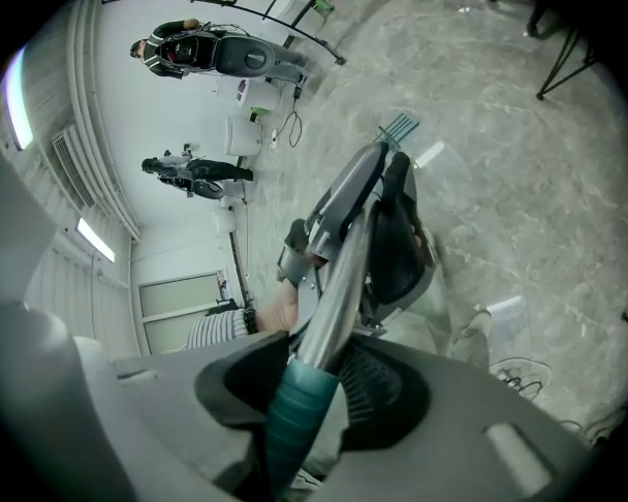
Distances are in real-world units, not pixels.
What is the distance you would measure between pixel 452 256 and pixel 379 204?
0.639m

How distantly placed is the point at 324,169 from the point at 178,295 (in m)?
4.051

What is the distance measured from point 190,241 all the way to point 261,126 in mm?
3106

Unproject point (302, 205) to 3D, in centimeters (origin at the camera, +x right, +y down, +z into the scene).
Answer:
(-10.1, -39.1, 129.8)

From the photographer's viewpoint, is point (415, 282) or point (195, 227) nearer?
point (415, 282)

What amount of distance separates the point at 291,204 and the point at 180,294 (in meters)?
3.577

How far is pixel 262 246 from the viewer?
2215 millimetres

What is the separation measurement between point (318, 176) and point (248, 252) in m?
2.274

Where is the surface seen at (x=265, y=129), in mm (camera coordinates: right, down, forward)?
(-626, -1599, 1716)

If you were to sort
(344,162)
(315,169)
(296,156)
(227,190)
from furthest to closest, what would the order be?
1. (227,190)
2. (296,156)
3. (315,169)
4. (344,162)

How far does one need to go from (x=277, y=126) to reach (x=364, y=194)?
1.977 meters

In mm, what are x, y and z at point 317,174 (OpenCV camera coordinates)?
(27, -571, 1094)

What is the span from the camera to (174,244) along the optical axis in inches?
118.94

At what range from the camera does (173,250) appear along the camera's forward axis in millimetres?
2995

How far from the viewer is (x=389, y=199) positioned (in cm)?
12.2

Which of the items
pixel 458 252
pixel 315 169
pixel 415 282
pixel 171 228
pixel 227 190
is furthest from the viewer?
pixel 171 228

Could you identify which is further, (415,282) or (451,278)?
(451,278)

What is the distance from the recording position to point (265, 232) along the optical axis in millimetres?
2051

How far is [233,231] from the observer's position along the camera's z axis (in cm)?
366.6

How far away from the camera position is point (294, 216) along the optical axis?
1411mm

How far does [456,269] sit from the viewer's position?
1.661 ft

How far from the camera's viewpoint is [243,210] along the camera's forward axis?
286.2cm

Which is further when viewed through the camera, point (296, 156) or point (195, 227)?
point (195, 227)
